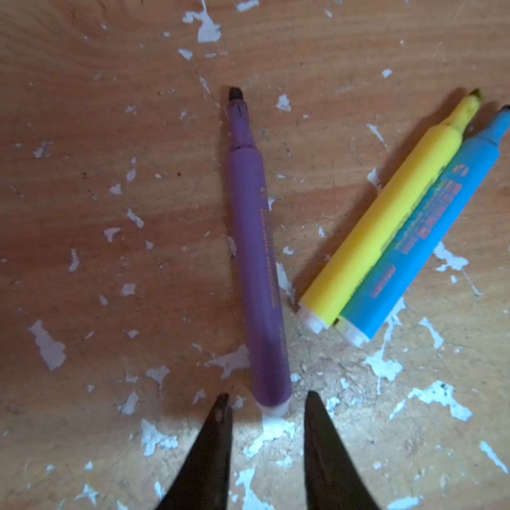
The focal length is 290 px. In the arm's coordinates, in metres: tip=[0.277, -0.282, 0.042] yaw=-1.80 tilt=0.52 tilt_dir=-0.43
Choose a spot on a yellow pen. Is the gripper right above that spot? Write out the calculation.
Yellow pen: at (390, 221)
Where the gripper would land: (254, 385)
Offset right in the picture ≈ 0.056 m
Offset up in the picture ≈ 0.061 m
Picture right, in the arm's axes = (cos(yaw), sin(yaw)) = (cos(-1.80), sin(-1.80)) = (-0.227, -0.974)
Picture up, in the arm's axes = (-sin(yaw), cos(yaw)) = (0.974, -0.227)
Move = offset right × picture right + offset up × picture up = 0.056 × (-0.227, -0.974) + 0.061 × (0.974, -0.227) = (0.047, -0.068) m
Target = tip + move = (0.277, -0.282) + (0.047, -0.068) = (0.324, -0.350) m
Length of the move = √(0.047² + (-0.068)²) = 0.083 m
Lined up (within 0.02 m)? 0.083 ≥ 0.02, so no
